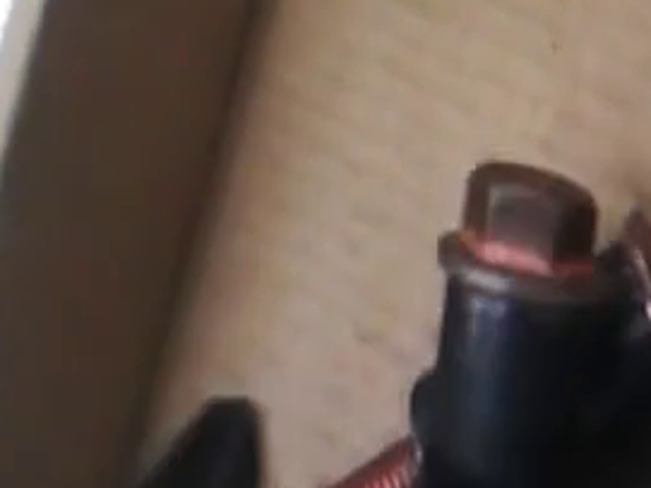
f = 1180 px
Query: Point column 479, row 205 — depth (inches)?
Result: roughly 4.7 in
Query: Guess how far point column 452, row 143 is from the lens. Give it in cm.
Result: roughly 15.4 cm
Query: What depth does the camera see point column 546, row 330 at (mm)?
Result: roughly 114 mm
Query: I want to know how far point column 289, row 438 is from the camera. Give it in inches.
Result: roughly 6.5 in
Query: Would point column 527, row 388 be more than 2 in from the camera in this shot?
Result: yes
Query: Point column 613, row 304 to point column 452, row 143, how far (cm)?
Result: roughly 4.2 cm
